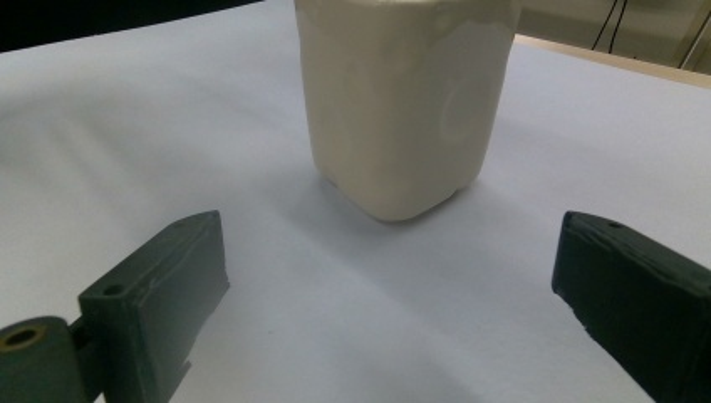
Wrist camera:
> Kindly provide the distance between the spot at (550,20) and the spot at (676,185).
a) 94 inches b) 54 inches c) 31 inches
b
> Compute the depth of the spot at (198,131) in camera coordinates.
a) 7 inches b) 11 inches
b
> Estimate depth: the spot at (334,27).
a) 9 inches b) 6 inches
b
